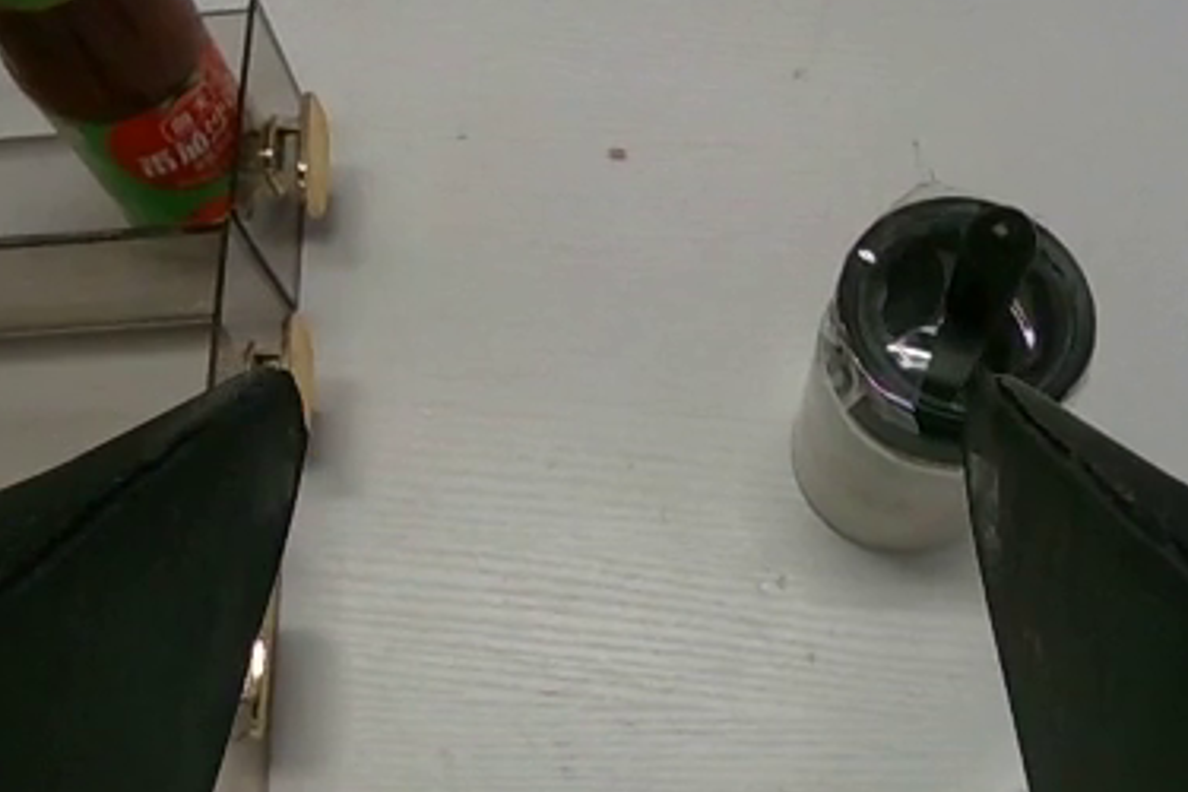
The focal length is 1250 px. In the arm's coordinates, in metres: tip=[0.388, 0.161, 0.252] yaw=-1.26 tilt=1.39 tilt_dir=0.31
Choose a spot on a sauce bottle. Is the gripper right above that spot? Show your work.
Sauce bottle: pixel (93, 23)
Where the gripper would land: (674, 720)
Error right in the picture ~ -0.147 m
Error up in the picture ~ 0.150 m
Picture right, in the arm's axes = (cos(yaw), sin(yaw)) = (cos(-1.26), sin(-1.26)) = (0.306, -0.952)
Picture up, in the arm's axes = (-sin(yaw), cos(yaw)) = (0.952, 0.306)
Move = error right * picture right + error up * picture up = -0.147 * (0.306, -0.952) + 0.150 * (0.952, 0.306) = (0.098, 0.186) m
Goal = tip + move = (0.388, 0.161) + (0.098, 0.186) = (0.486, 0.347) m
Distance to move = sqrt(0.098**2 + 0.186**2) = 0.210 m
Lined up (within 0.02 m)? 0.210 >= 0.02, so no
